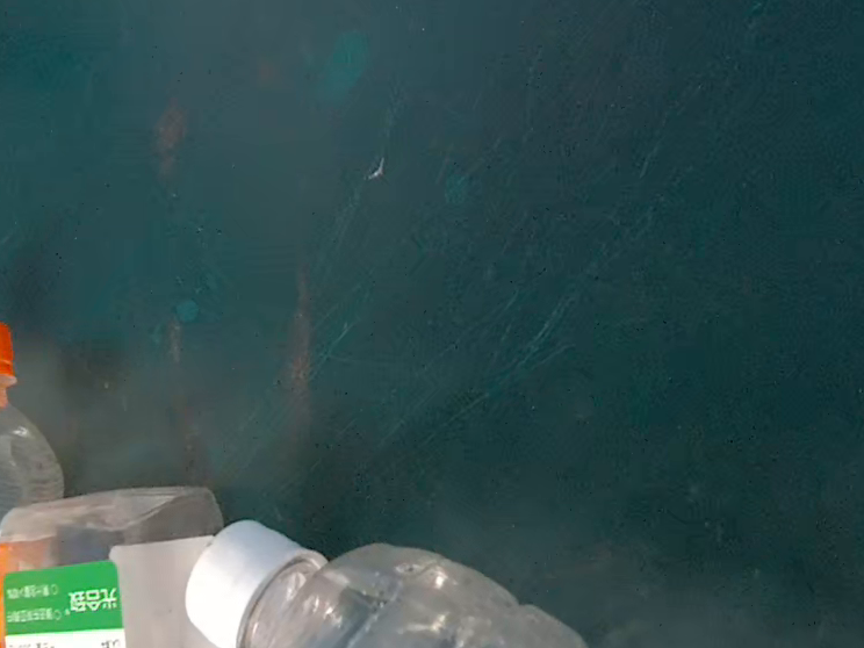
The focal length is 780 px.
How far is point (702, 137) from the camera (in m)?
0.173
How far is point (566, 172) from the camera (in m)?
0.189
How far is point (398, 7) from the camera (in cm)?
21.6
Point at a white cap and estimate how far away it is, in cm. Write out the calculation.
Pixel: (244, 555)
Edges: (198, 629), (281, 536)
Span in pixels = √((281 − 198)² + (629 − 536)²) = 125 px
Real span ≈ 2.9 cm
Depth = focal length × real span ÷ span in pixels = 780 × 2.9 ÷ 125 = 18.1 cm
